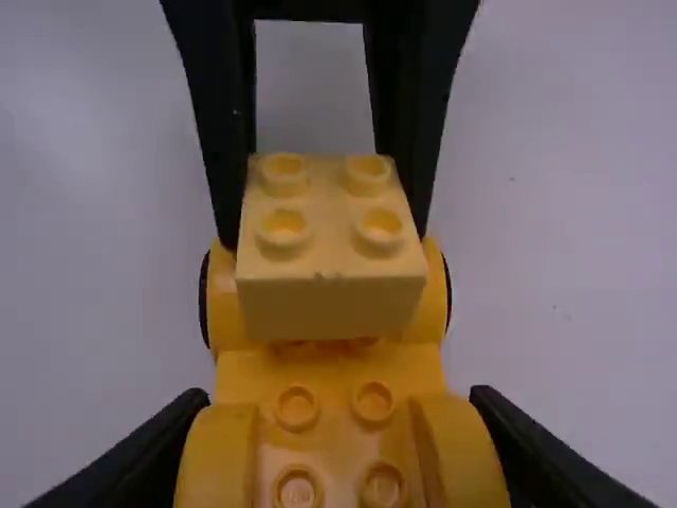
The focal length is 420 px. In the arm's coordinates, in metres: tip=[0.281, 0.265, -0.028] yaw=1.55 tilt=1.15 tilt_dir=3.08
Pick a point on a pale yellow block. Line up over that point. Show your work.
Pale yellow block: pixel (330, 302)
Where the gripper would land: (342, 411)
Gap right in the image ≈ -0.005 m
Gap up in the image ≈ 0.006 m
Image right, in the arm's axes = (cos(yaw), sin(yaw)) = (cos(1.55), sin(1.55)) = (0.021, 1.000)
Image up, in the arm's axes = (-sin(yaw), cos(yaw)) = (-1.000, 0.021)
Move = gap right × image right + gap up × image up = -0.005 × (0.021, 1.000) + 0.006 × (-1.000, 0.021) = (-0.006, -0.005) m
Goal = tip + move = (0.281, 0.265) + (-0.006, -0.005) = (0.275, 0.260) m
Length of the move = √((-0.006)² + (-0.005)²) = 0.008 m
Lined up already (within 0.02 m)? 0.008 < 0.02, so yes
